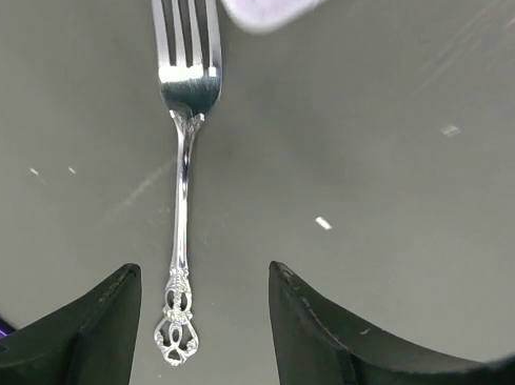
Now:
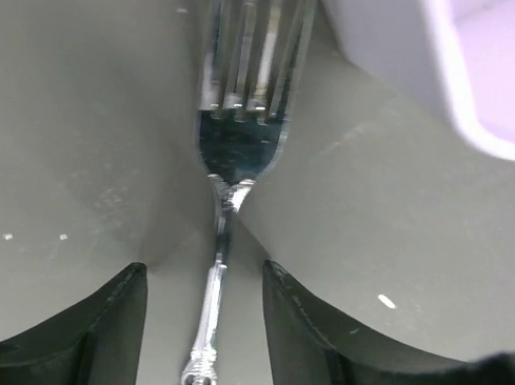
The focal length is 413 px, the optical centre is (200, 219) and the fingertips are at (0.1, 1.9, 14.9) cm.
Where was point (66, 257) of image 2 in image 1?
[75, 188]
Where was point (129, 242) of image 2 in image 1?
[118, 171]
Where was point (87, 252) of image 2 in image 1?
[89, 183]
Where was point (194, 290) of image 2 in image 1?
[168, 208]
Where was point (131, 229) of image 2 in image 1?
[119, 161]
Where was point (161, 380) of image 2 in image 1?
[149, 296]
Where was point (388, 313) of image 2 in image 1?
[326, 234]
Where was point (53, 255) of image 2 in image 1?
[65, 187]
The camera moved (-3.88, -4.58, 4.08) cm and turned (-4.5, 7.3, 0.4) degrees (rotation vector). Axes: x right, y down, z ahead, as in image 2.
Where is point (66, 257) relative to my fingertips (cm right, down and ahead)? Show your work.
Same point in image 1: (75, 188)
Lens distortion: small
Without the rotation = (75, 188) rotated by (4.5, -7.3, -0.4) degrees = (13, 154)
Parallax in y = 154 − 257 = -103 px
Pixels from centre = 154 − 219 = -65 px
Depth = (focal length × move down − pixels from centre × move ahead) / parallax = (413 × (-4.58) − (-65) × 4.08) / (-103) = (-1891.54 − (-265.2)) / (-103) = -1626.34 / (-103) = 15.8 cm
Right of the camera = (x − centre x) × depth / focal length = (66 − 200) × 15.8 / 413 = -5.1 cm
Down from the camera = (y − centre y) × depth / focal length = (257 − 219) × 15.8 / 413 = 1.5 cm
From the fingertips = (right, down, depth) − fingertips = (-5.1, 1.5, 15.8) − (0.1, 1.9, 14.9) = (-5.2, -0.4, 0.9) cm
Would closing now pinch that exact spot? no
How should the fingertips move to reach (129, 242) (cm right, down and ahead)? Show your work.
Same point in image 1: (118, 171)
Lens distortion: small
Without the rotation = (118, 171) rotated by (4.5, -7.3, -0.4) degrees = (60, 136)
Parallax in y = 136 − 242 = -106 px
Pixels from centre = 136 − 219 = -83 px
Depth = (focal length × move down − pixels from centre × move ahead) / parallax = (413 × (-4.58) − (-83) × 4.08) / (-106) = (-1891.54 − (-338.64)) / (-106) = -1552.9 / (-106) = 14.7 cm
Right of the camera = (x − centre x) × depth / focal length = (129 − 200) × 14.7 / 413 = -2.5 cm
Down from the camera = (y − centre y) × depth / focal length = (242 − 219) × 14.7 / 413 = 0.8 cm
From the fingertips = (right, down, depth) − fingertips = (-2.5, 0.8, 14.7) − (0.1, 1.9, 14.9) = (-2.6, -1.1, -0.2) cm
Would closing now pinch that exact spot? maybe
